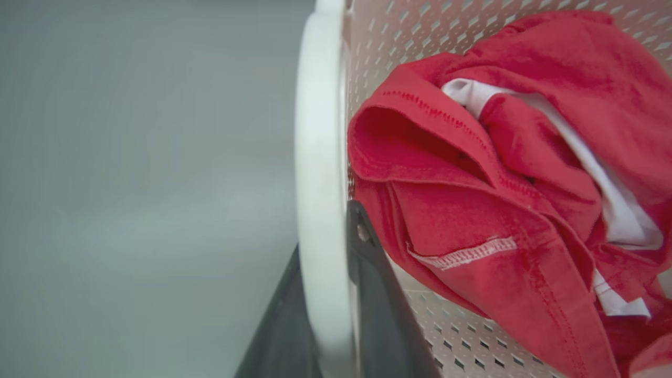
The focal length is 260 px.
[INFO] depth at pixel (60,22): 317 mm
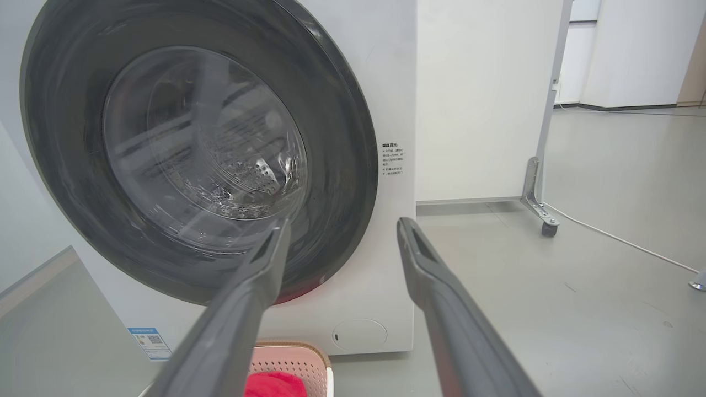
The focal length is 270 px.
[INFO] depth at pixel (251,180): 461 mm
